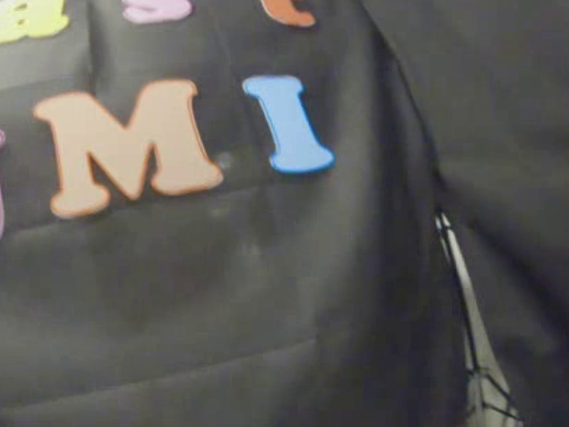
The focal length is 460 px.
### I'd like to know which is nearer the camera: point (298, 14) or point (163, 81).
Point (163, 81)

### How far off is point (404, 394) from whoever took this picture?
About 92.7 centimetres

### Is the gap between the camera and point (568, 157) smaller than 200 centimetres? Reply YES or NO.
YES

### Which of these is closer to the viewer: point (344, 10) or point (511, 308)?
Point (511, 308)

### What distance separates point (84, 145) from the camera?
About 91.5 centimetres

